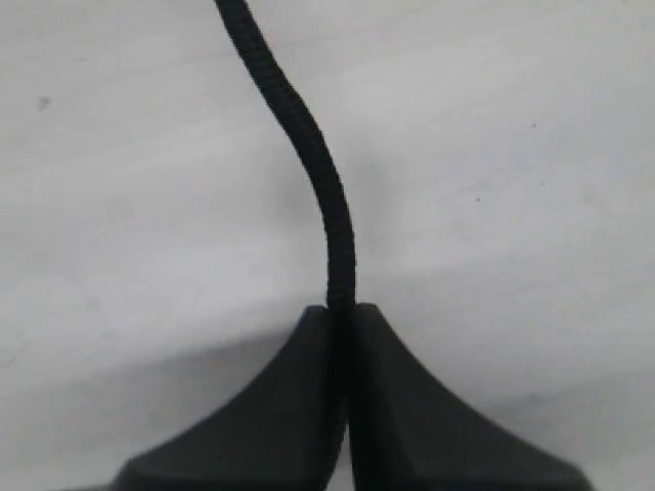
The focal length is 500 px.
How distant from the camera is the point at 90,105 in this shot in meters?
0.157

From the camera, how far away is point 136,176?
0.158m

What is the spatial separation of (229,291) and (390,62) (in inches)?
3.40

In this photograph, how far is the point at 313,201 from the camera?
0.157m

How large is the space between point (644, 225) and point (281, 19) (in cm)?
12.7

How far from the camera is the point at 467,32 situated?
0.154 metres

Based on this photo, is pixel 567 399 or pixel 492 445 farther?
pixel 567 399

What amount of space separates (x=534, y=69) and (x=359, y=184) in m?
0.063

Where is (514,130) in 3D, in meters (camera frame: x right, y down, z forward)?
(0.057, -0.029, 0.155)

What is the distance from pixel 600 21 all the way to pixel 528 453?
0.140 metres

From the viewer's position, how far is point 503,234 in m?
0.156

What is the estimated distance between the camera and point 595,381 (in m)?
0.157

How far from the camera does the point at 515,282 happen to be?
15.6 centimetres

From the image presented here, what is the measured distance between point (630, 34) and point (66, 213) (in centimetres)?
18.1

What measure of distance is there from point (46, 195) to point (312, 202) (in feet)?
0.272

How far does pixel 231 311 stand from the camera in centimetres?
15.9

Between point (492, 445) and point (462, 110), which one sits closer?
point (492, 445)

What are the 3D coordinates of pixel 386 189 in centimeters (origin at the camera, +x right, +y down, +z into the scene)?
(1.9, -1.1, 15.6)

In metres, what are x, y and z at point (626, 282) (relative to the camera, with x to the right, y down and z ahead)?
(0.092, 0.018, 0.156)

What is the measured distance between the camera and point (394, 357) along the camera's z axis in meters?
0.092

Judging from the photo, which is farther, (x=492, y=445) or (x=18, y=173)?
(x=18, y=173)
